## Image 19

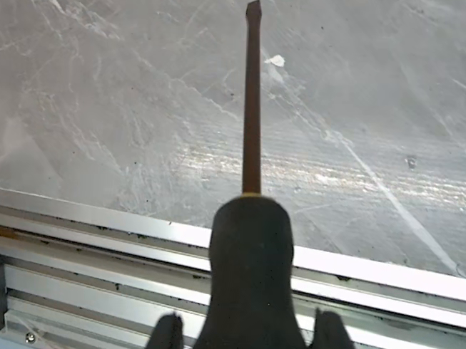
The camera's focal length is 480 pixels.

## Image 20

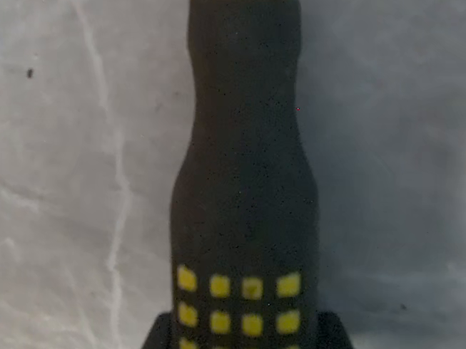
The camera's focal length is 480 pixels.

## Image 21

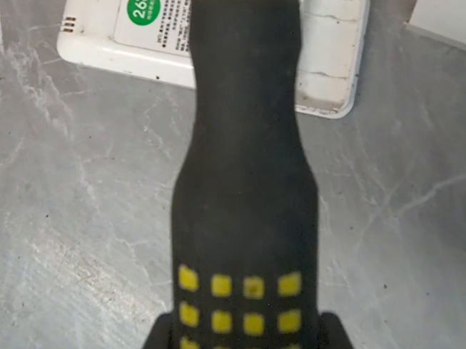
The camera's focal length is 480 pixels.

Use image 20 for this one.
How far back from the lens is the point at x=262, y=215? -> 75 millimetres
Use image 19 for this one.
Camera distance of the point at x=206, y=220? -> 370 millimetres
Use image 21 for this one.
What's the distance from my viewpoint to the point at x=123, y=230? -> 221 millimetres
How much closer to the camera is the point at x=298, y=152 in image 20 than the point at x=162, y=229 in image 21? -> 140 millimetres
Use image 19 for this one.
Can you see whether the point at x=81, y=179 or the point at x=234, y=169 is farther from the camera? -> the point at x=81, y=179
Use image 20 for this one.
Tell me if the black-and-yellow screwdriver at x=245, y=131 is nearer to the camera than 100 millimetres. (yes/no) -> yes
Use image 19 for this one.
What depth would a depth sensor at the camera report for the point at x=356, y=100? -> 299 millimetres
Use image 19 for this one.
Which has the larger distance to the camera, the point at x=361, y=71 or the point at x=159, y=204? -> the point at x=159, y=204
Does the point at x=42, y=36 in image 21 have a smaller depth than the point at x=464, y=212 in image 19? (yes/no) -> yes
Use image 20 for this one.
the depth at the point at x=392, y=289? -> 103 millimetres
